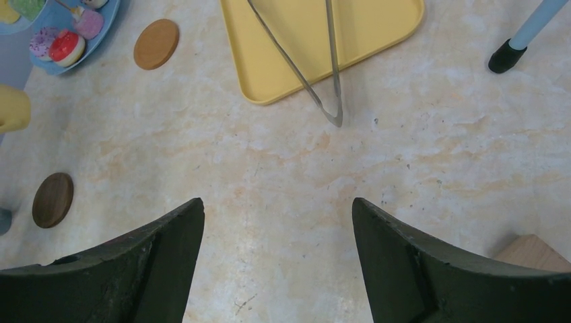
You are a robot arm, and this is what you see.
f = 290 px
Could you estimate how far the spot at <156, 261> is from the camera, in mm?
90 mm.
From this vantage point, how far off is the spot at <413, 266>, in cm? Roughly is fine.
The depth is 8 cm.
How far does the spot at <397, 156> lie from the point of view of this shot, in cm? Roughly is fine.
Somewhere near 28 cm.
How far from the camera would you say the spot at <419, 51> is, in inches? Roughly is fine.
I'd estimate 12 in.
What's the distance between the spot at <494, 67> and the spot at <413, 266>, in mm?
Approximately 261 mm.
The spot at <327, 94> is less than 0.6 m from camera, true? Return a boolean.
True
